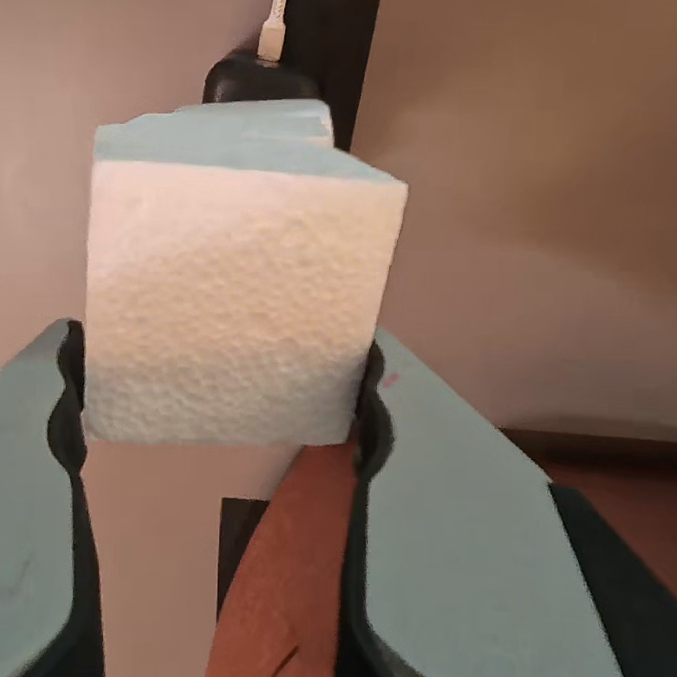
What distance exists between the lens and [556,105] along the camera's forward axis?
0.369 m

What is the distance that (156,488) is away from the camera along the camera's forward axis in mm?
482

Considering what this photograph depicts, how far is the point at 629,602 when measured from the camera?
0.080 m

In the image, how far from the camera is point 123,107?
0.342 m

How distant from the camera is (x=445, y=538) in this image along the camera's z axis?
8.5 cm

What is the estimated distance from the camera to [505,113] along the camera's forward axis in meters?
0.367

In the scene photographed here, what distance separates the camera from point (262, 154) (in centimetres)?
12.0

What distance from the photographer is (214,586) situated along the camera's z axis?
1.728 ft
